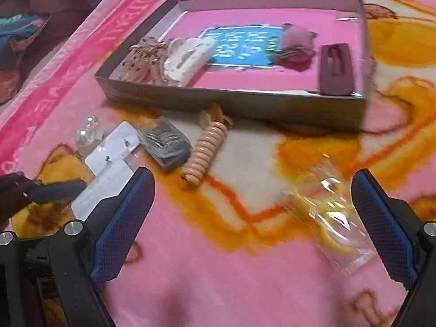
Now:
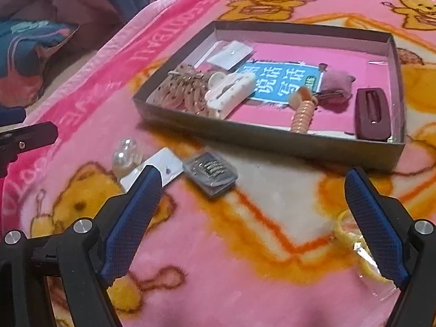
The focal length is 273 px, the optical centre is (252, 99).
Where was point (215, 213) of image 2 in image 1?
[170, 183]
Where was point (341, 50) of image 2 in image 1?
[307, 9]
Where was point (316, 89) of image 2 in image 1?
[278, 48]
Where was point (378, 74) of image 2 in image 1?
[345, 30]
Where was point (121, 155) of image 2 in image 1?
[83, 133]
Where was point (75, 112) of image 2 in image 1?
[48, 98]
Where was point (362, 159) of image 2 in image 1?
[327, 118]
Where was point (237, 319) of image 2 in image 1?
[193, 294]
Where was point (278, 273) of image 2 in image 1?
[233, 243]
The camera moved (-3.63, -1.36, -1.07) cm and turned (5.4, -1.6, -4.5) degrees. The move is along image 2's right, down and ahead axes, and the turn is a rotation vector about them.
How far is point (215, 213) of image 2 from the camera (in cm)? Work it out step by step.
Match in image 1: (170, 183)
Lens distortion: too large to triangulate
Estimated depth ≈ 22.0 cm
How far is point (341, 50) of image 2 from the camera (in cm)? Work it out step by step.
Match in image 1: (307, 9)
Lens distortion: too large to triangulate
Estimated depth ≈ 40.5 cm
